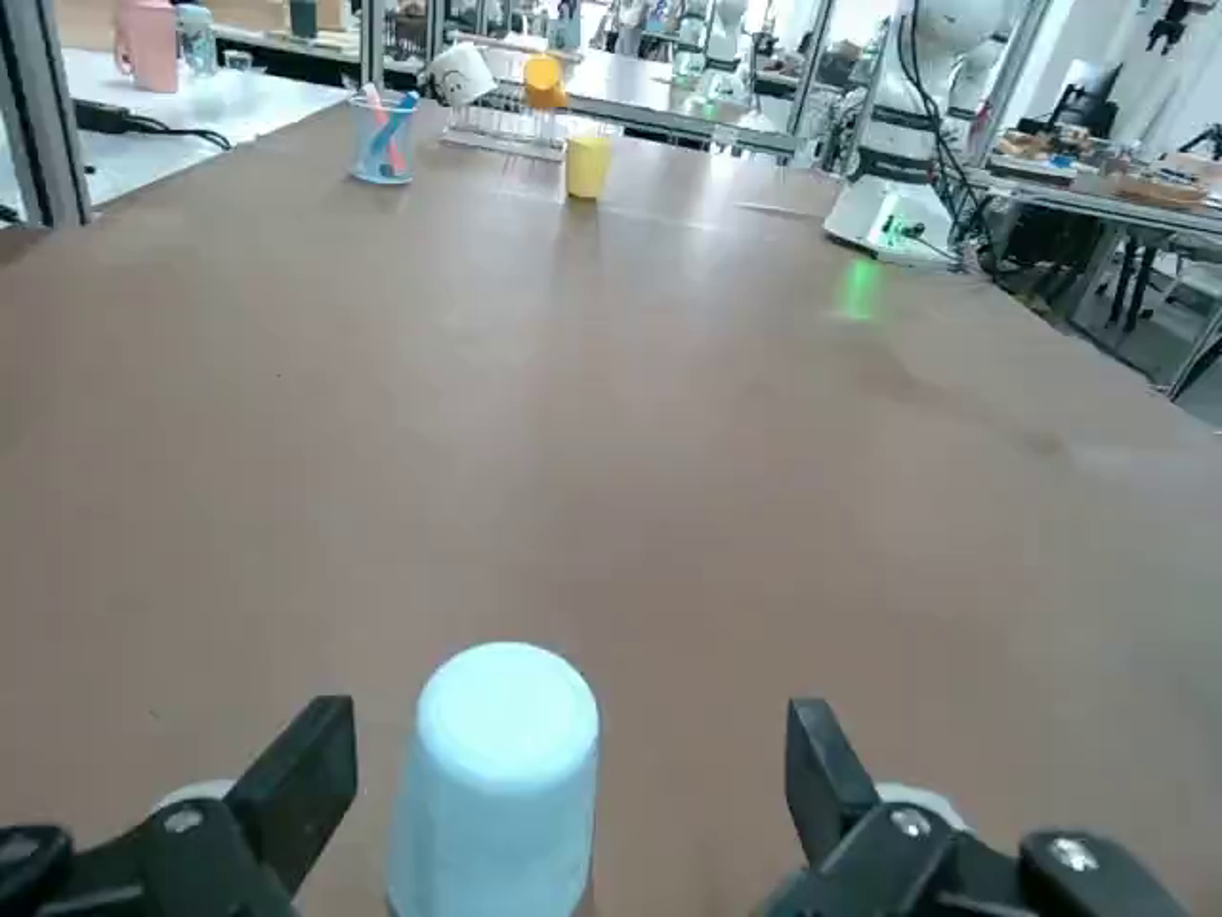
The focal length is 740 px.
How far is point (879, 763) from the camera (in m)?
0.346
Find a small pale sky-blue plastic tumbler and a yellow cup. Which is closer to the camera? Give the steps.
Small pale sky-blue plastic tumbler: pixel (493, 807), depth ≈ 22.0 cm
Yellow cup: pixel (587, 157), depth ≈ 115.0 cm
Comparison: 22.0 < 115.0
Answer: small pale sky-blue plastic tumbler
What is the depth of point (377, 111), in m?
1.014
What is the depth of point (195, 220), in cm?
78.6
